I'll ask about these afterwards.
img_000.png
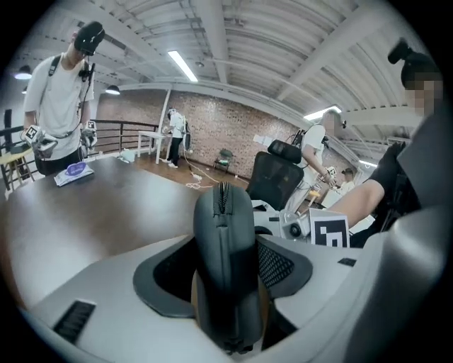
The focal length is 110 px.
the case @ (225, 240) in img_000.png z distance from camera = 0.09 metres
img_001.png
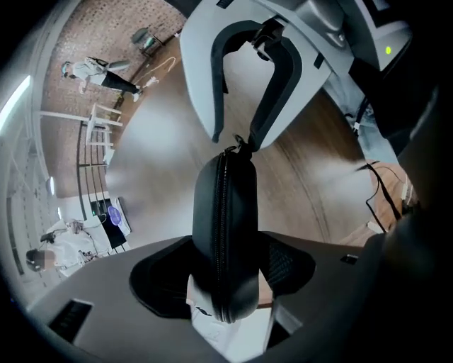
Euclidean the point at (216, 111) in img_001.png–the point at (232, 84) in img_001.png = 0.25 metres
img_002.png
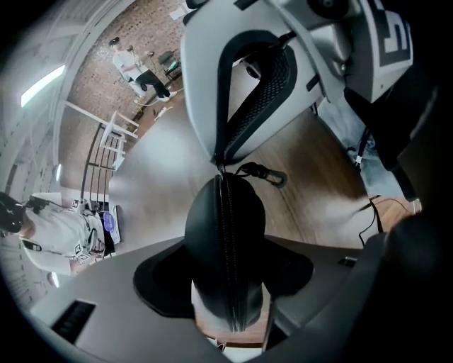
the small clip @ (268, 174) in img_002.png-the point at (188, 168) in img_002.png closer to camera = the small clip @ (268, 174) in img_002.png
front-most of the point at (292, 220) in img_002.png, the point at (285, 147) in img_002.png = the point at (292, 220) in img_002.png
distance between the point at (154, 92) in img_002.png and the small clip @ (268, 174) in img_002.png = 3.83 metres
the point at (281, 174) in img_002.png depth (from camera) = 0.21 metres
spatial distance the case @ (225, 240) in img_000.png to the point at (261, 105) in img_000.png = 3.96 metres
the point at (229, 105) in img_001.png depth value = 0.24 metres
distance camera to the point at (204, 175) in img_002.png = 0.28 metres
